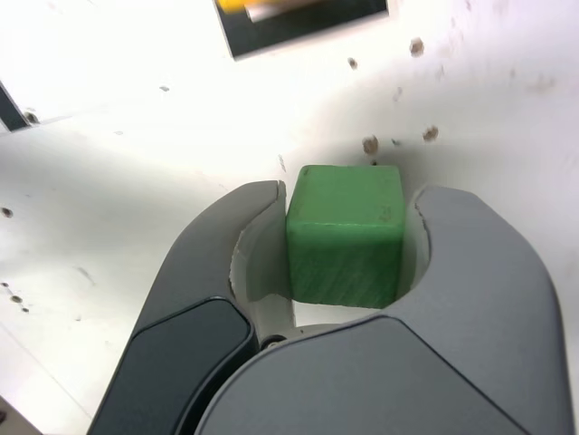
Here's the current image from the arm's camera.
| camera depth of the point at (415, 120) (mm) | 233 |
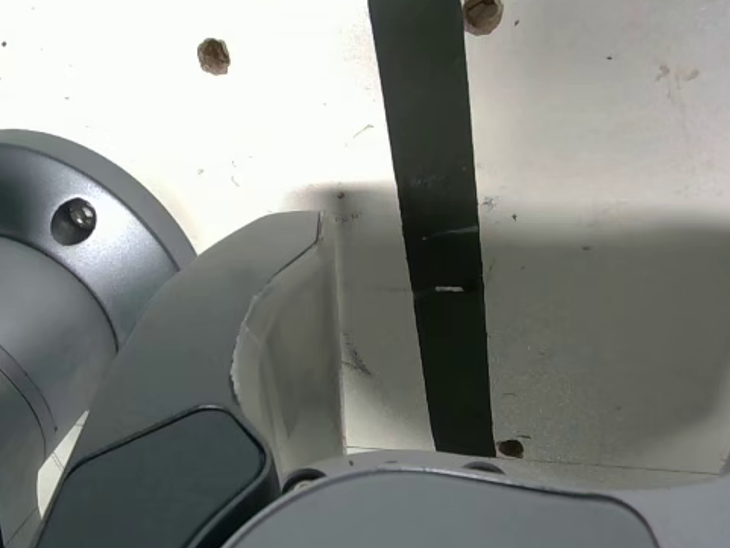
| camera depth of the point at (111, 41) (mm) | 147 |
